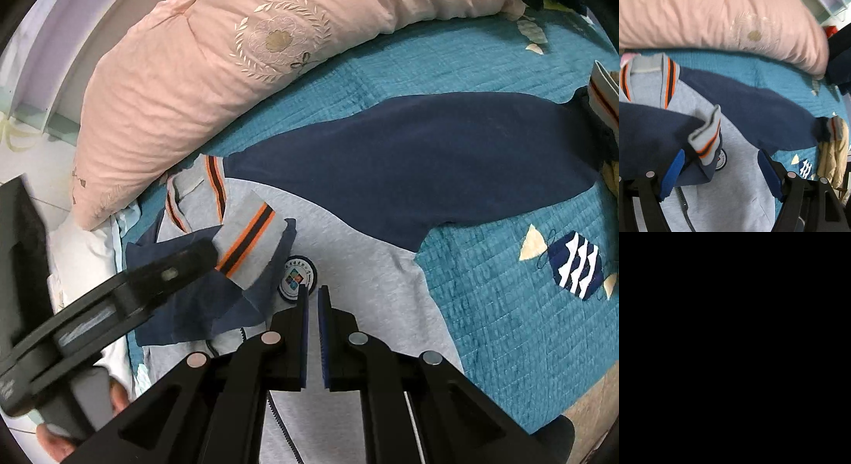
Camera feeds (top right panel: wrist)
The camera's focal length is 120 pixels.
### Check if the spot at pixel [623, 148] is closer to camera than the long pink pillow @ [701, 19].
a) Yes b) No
a

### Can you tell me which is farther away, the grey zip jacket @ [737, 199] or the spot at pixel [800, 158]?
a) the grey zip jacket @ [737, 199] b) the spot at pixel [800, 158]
b

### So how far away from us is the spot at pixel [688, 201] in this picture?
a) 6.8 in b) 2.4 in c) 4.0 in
a

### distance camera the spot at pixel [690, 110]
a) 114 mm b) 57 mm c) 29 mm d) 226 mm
d

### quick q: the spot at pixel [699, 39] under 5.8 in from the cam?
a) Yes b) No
b

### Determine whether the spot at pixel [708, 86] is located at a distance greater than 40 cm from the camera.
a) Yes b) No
b

